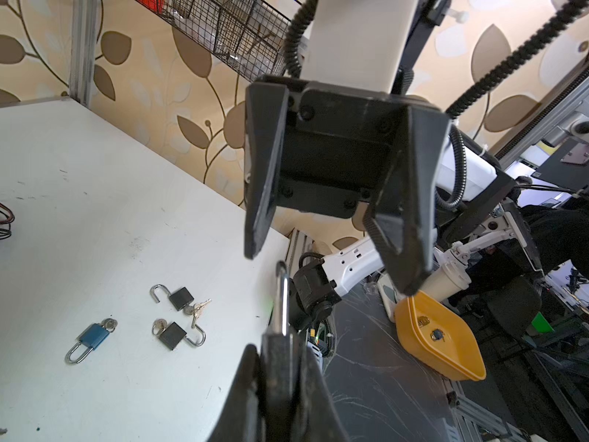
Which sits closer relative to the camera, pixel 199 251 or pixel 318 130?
pixel 318 130

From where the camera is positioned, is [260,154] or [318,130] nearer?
[260,154]

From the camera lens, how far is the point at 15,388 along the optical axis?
0.842 ft

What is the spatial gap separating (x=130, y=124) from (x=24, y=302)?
1.887 feet

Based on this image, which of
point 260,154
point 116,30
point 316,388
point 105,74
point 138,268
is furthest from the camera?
point 105,74

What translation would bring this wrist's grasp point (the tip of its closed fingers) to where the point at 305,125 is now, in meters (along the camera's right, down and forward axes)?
(0.012, -0.096, 0.031)

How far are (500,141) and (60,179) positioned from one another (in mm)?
962

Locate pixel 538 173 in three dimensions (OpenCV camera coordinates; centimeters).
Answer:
(61.9, -11.4, 66.4)

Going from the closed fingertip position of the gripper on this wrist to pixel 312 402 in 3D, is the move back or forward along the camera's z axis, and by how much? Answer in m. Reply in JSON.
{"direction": "back", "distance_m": 0.031}

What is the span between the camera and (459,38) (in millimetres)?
533

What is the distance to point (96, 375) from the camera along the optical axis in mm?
302

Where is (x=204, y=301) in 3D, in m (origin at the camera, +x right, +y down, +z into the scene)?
(-0.171, 0.141, 0.455)

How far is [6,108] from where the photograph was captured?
49.5cm

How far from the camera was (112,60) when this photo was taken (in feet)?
2.109

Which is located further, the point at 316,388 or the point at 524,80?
the point at 524,80

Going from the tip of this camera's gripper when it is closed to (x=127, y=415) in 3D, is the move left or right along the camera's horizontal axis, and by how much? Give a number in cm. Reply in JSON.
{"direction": "left", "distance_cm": 20.3}

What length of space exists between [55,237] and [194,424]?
353 millimetres

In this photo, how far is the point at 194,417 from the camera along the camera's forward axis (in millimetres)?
332

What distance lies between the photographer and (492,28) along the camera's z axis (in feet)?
1.704

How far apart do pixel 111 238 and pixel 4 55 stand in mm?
452

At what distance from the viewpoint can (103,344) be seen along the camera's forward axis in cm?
32.7

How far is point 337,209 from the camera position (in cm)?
15.5

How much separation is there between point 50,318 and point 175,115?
1.822 feet

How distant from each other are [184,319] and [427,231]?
42.9 cm

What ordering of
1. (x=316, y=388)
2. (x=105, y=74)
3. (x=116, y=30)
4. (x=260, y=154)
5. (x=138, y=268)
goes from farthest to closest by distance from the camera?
1. (x=105, y=74)
2. (x=116, y=30)
3. (x=138, y=268)
4. (x=260, y=154)
5. (x=316, y=388)

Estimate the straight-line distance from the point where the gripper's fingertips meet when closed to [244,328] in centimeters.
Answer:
40.7

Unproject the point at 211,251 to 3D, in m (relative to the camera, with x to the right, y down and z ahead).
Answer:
(-0.190, 0.064, 0.546)
